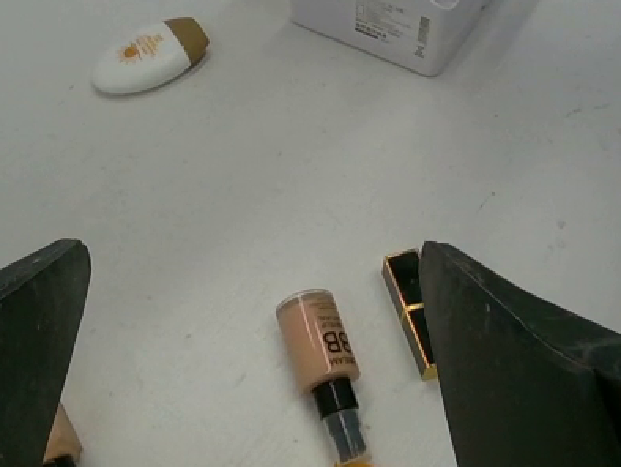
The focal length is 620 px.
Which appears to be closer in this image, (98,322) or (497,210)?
(98,322)

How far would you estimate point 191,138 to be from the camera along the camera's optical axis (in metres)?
0.472

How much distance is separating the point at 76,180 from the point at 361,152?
215 millimetres

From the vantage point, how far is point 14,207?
0.443 metres

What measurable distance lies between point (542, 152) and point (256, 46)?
24.7cm

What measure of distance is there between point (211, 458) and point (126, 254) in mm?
147

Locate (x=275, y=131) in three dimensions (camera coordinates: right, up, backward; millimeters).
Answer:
(-28, 79, -473)

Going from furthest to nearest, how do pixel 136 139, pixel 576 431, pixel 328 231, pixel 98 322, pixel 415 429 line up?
1. pixel 136 139
2. pixel 328 231
3. pixel 98 322
4. pixel 415 429
5. pixel 576 431

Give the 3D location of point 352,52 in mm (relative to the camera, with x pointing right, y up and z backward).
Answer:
(35, 152, -515)

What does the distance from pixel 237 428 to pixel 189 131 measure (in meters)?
0.227

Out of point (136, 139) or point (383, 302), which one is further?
point (136, 139)

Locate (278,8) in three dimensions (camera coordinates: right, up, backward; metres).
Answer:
(-0.029, 0.203, -0.545)

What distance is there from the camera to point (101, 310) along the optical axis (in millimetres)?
402

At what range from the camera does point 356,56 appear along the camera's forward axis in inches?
20.20

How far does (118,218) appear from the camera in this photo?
436mm

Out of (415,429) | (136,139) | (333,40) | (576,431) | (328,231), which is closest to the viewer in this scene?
(576,431)

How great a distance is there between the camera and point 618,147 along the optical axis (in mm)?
460

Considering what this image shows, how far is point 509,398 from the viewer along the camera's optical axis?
0.097 meters

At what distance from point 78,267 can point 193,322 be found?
0.260 metres

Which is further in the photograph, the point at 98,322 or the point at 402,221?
the point at 402,221

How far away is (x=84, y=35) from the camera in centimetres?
53.4

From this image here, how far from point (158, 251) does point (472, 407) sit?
33.5cm

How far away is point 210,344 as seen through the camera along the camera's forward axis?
38.9 cm
